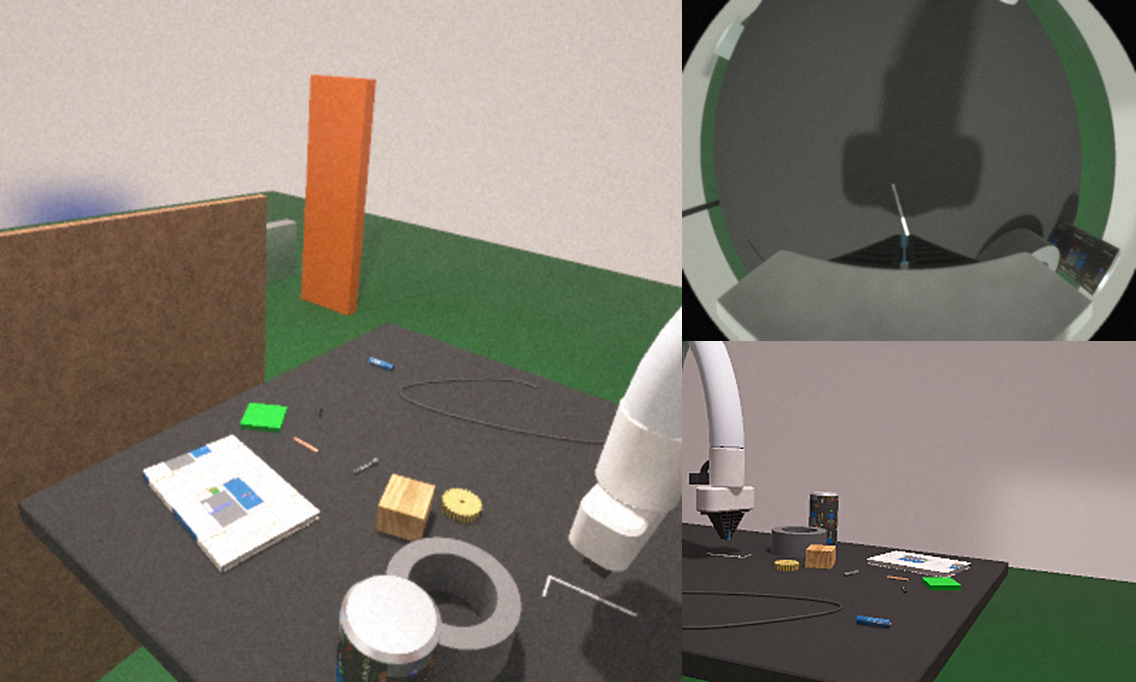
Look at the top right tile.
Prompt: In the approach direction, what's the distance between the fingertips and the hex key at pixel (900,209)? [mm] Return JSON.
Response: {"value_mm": 32}

